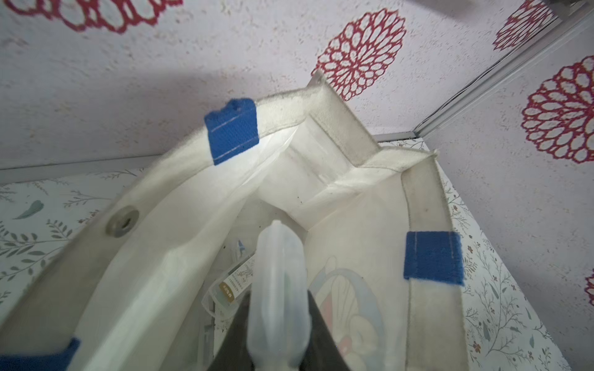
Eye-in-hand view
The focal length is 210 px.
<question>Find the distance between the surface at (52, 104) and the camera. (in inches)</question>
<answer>Approx. 9 inches.</answer>
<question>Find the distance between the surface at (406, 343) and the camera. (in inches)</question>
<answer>Approx. 5 inches.</answer>
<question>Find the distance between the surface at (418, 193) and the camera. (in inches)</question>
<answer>Approx. 7 inches.</answer>
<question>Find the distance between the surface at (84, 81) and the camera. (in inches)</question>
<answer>Approx. 9 inches.</answer>
